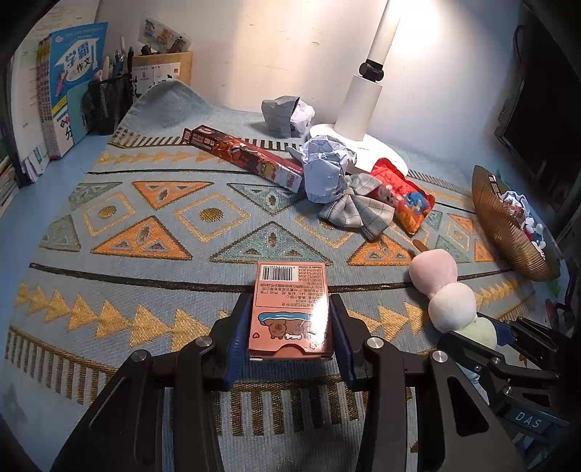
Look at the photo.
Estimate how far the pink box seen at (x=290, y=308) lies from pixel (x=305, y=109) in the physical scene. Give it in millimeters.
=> I get 281 millimeters.
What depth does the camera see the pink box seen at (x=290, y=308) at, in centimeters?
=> Close to 10.9 centimeters.
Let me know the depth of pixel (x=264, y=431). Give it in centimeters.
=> The depth is 8.3 centimeters.
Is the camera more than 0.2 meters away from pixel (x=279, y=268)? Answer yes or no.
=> No
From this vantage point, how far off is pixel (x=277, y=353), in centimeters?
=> Maybe 9.5 centimeters.
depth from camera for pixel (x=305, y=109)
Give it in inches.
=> Pixel (x=305, y=109) sits about 11.0 inches away.
